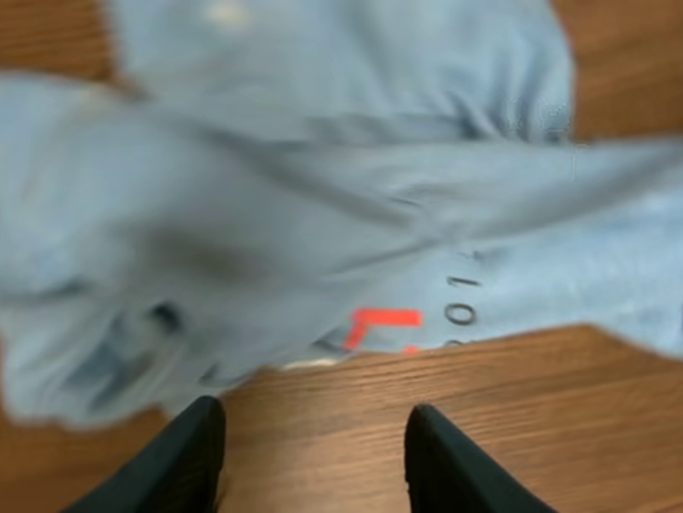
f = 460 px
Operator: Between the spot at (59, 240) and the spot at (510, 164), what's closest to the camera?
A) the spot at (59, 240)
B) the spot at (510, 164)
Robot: A) the spot at (59, 240)
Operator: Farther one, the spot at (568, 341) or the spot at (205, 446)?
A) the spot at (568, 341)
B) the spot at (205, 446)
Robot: A) the spot at (568, 341)
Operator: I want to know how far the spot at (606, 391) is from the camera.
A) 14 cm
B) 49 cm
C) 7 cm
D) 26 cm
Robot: D) 26 cm
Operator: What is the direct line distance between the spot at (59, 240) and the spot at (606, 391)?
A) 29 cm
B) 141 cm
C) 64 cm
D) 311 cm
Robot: A) 29 cm
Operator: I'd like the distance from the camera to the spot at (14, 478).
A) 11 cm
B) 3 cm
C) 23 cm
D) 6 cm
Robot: C) 23 cm
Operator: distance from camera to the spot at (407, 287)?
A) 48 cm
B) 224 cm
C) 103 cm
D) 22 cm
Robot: D) 22 cm
